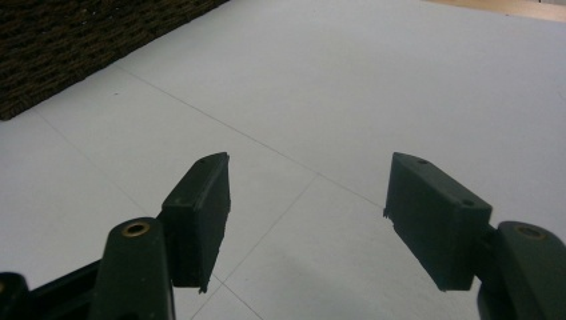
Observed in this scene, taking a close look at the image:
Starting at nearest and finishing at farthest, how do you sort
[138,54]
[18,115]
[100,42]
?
1. [18,115]
2. [100,42]
3. [138,54]

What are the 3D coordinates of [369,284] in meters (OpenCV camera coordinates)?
(0.045, 0.066, 0.151)

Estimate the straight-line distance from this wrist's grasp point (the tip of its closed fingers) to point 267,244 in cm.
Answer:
7.6

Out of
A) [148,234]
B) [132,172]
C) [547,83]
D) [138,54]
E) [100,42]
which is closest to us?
[148,234]

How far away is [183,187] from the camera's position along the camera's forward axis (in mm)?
78

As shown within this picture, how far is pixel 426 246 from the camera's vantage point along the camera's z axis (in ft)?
0.261

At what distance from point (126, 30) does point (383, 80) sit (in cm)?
28.8

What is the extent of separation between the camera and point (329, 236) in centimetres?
17.1

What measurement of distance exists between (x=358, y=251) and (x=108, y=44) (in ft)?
1.098

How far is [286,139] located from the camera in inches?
8.92

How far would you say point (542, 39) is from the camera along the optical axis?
282mm

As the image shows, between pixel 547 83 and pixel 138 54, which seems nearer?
pixel 547 83

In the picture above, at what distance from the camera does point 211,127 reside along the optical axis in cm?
24.4

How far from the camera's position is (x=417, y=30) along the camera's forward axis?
1.034 ft

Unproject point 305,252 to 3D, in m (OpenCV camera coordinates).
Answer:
(0.013, 0.053, 0.166)

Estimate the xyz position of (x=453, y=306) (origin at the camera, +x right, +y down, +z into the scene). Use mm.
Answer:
(83, 72, 141)

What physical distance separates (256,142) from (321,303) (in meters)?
0.125

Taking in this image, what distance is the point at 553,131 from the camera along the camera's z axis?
0.676 ft

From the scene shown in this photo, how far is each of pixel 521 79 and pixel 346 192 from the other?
0.195 metres

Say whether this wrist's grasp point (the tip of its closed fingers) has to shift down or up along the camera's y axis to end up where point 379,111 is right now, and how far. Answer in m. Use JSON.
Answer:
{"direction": "up", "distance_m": 0.046}

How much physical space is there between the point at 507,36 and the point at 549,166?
6.84 inches

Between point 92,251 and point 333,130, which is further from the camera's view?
point 333,130

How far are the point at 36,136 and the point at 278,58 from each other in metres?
0.237

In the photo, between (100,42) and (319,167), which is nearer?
(319,167)

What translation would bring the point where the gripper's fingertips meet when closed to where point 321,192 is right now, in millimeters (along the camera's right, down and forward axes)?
(17, 15, 79)

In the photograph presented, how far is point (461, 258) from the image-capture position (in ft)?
0.229

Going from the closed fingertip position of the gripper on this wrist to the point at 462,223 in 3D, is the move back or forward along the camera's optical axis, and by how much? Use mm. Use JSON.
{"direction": "back", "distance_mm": 45}
